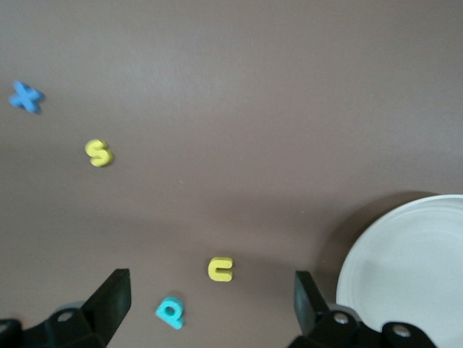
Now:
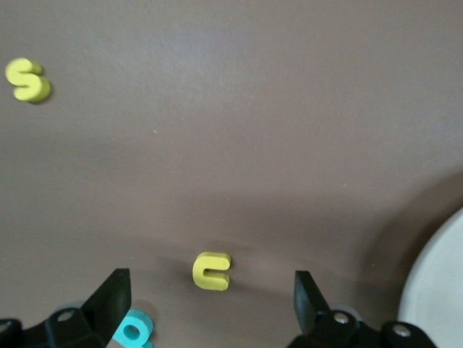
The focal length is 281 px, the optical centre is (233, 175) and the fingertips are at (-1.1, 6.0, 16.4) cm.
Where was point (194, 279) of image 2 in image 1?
[209, 274]
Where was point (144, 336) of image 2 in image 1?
[178, 313]
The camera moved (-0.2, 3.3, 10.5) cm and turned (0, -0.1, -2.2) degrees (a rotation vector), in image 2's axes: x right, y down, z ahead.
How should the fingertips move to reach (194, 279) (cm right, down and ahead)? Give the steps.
In image 1: (209, 274)
Lens distortion: small
Corrected for the turn = (209, 274) rotated by (0, 0.1, 2.2) degrees = (206, 273)
Shift in x = 206 - 194 = 12 px
Pixels from centre = 206 - 233 = -27 px
Depth = (focal length · move right - pixels from centre · move ahead) / shift = (281 · (-0.2) - (-27) · 10.5) / 12 = (-56.2 - (-283.5)) / 12 = 227.3 / 12 = 18.9 cm
Right of the camera = (x - centre x) · depth / focal length = (194 - 233) · 18.9 / 281 = -2.6 cm
Down from the camera = (y - centre y) · depth / focal length = (279 - 175) · 18.9 / 281 = 7.0 cm
From the fingertips = (right, down, depth) - fingertips = (-2.6, 7.0, 18.9) - (-1.1, 6.0, 16.4) = (-1.5, 1.0, 2.5) cm
Between the fingers? no
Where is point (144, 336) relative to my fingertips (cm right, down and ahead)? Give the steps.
In image 1: (178, 313)
Lens distortion: small
Corrected for the turn = (178, 313) rotated by (0, 0.1, 2.2) degrees = (173, 311)
Shift in x = 173 - 144 = 29 px
Pixels from centre = 173 - 233 = -60 px
Depth = (focal length · move right - pixels from centre · move ahead) / shift = (281 · (-0.2) - (-60) · 10.5) / 29 = (-56.2 - (-630)) / 29 = 573.8 / 29 = 19.8 cm
Right of the camera ≈ -6.3 cm
Down from the camera ≈ 11.5 cm
From the fingertips = (right, down, depth) - fingertips = (-6.3, 11.5, 19.8) - (-1.1, 6.0, 16.4) = (-5.2, 5.5, 3.4) cm
Between the fingers? no
